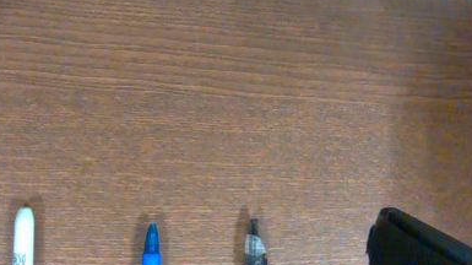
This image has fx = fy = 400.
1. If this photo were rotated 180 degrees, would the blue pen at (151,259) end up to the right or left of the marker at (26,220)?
left
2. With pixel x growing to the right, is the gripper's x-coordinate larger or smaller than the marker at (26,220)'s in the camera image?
larger
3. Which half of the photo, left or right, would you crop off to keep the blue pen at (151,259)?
right
